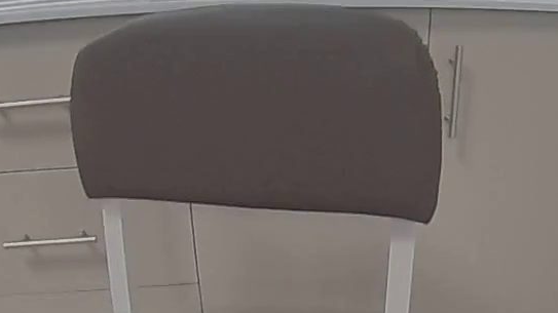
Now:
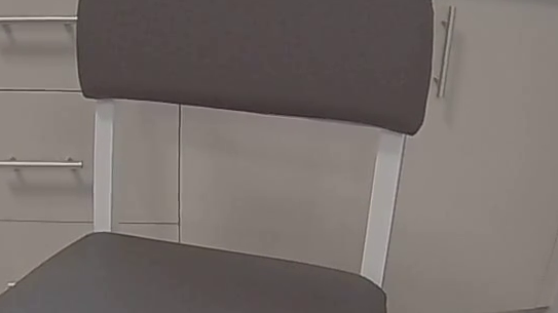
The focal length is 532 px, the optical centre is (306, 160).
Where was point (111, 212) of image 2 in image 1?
[130, 302]
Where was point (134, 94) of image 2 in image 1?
[138, 195]
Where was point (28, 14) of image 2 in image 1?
[23, 99]
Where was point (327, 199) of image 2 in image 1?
[343, 246]
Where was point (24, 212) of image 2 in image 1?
[44, 285]
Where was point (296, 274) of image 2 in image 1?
out of view
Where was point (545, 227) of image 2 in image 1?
out of view
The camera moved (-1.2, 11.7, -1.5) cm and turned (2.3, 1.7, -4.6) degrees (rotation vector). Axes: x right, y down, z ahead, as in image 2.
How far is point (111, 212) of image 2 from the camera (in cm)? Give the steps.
Match in image 1: (130, 302)
Lens distortion: too large to triangulate
Estimated depth ≈ 63.3 cm
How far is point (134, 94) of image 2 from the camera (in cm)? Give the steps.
Match in image 1: (138, 195)
Lens distortion: small
With the camera's turn undone = (138, 195) rotated by (-2.3, -1.7, 4.6) degrees = (117, 203)
Disparity in y = 203 − 94 = 109 px
Pixels from centre = 203 − 160 = 43 px
Depth = (focal length × move down − pixels from centre × move ahead) ÷ disparity = (532 × 11.7 − 43 × (-1.5)) ÷ 109 = (6224.4 − (-64.5)) ÷ 109 = 6288.9 ÷ 109 = 57.7 cm
